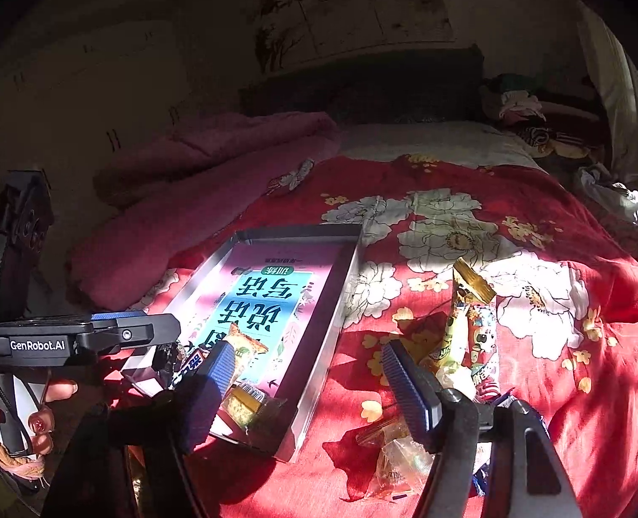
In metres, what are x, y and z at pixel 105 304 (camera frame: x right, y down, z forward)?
(-0.406, 0.080, 0.361)

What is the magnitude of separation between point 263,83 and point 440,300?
257.4 cm

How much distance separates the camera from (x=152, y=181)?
734 millimetres

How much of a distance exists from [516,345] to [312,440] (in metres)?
0.196

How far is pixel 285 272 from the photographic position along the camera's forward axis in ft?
1.167

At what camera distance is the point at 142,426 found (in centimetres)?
5.2

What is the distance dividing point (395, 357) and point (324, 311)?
182 millimetres

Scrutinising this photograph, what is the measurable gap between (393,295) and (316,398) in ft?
0.444

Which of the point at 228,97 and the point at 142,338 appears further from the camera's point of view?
the point at 228,97

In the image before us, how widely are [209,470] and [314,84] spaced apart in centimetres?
241.6

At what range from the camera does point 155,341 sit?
0.411ft

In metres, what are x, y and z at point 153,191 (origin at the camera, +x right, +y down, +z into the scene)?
(-0.568, -0.244, 0.740)

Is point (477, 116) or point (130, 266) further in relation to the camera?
point (477, 116)

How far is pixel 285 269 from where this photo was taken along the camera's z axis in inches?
14.33

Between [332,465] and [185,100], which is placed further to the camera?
[185,100]

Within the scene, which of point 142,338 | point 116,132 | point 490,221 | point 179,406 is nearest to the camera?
point 179,406

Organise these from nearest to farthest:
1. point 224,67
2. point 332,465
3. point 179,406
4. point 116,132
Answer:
point 179,406, point 332,465, point 116,132, point 224,67

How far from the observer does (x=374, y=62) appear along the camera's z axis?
62.95 inches

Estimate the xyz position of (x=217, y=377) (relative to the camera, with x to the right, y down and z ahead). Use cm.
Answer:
(-4.1, 4.7, 9.0)

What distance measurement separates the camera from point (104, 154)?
1.570 meters

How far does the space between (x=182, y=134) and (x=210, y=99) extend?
83.16 inches

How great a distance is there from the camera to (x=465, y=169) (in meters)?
0.545

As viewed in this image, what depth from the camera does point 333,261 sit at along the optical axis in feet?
1.149
